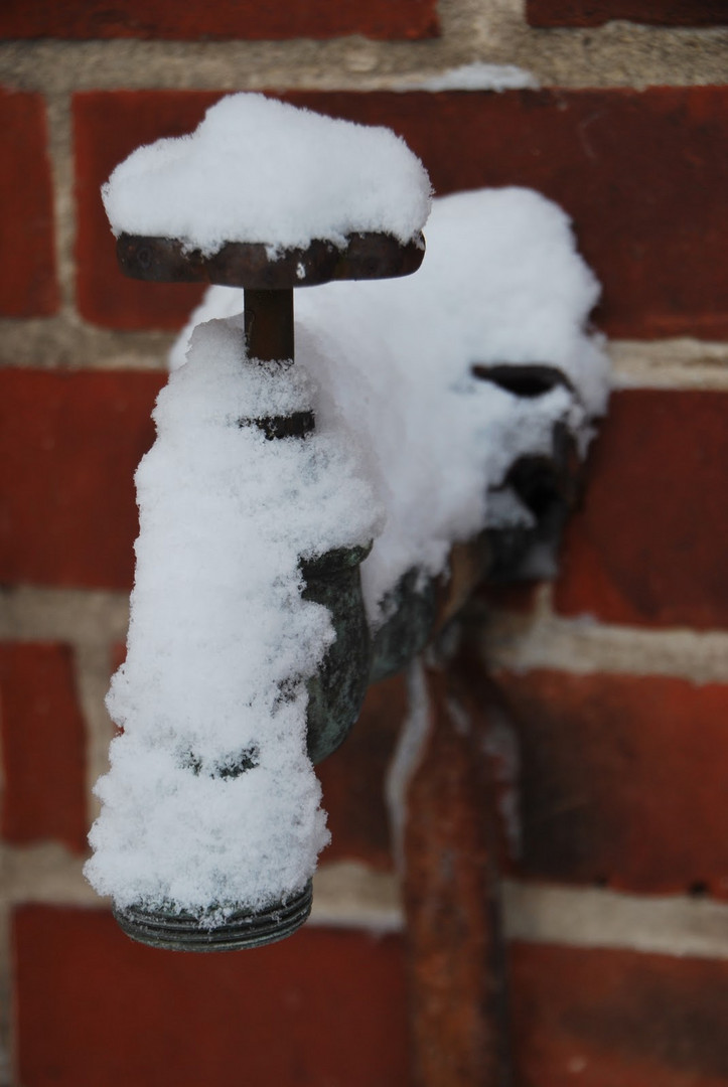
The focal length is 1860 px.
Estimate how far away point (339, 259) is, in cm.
31.6
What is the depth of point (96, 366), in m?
0.49
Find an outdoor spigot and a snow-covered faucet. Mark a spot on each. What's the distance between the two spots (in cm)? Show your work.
Outdoor spigot: at (315, 571), depth ≈ 33.2 cm
Snow-covered faucet: at (315, 486), depth ≈ 33.2 cm
Gap across the image ≈ 1.5 cm
Depth gap = 33.2 - 33.2 = 0.0 cm
Distance = √(gap across the image² + depth gap²) = √(1.5² + 0.0²) = 1.5 cm
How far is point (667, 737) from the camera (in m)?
0.48
